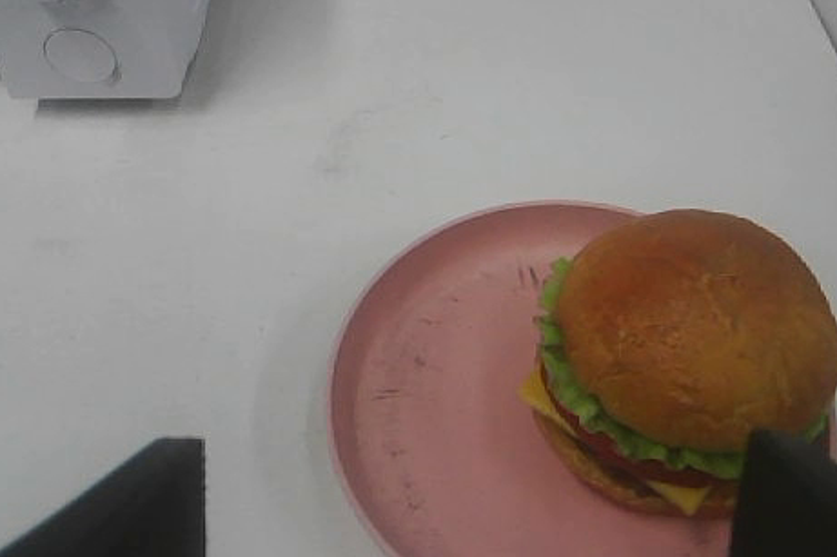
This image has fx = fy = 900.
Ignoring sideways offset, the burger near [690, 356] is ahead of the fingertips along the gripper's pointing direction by 16.5 cm.
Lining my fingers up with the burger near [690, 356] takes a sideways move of 7.5 cm right.
